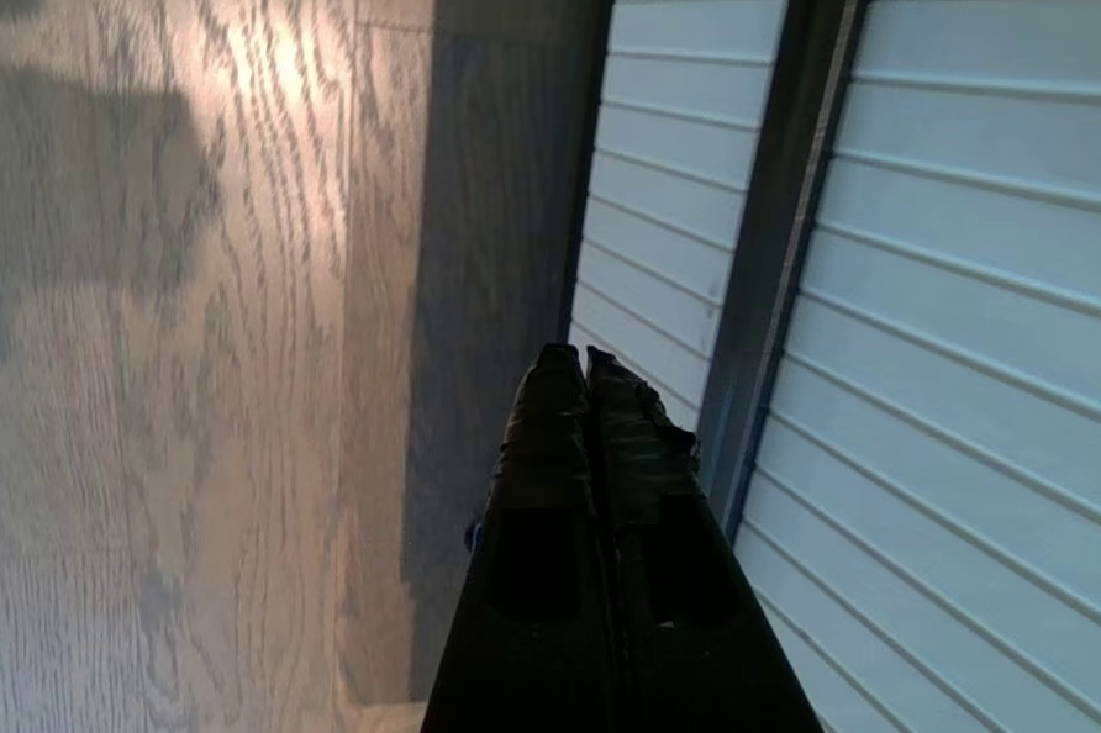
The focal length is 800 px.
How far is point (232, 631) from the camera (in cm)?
55.0
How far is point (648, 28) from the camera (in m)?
0.328
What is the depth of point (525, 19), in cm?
46.1
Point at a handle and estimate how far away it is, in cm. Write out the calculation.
Position in the image: (776, 220)
Edge pixels: (737, 243), (804, 259)
Apparent span = √((804 − 737)² + (259 − 243)²) = 69 px
Real span ≈ 2.3 cm
Distance = focal length × real span / apparent span = 800 × 2.3 / 69 = 26.7 cm
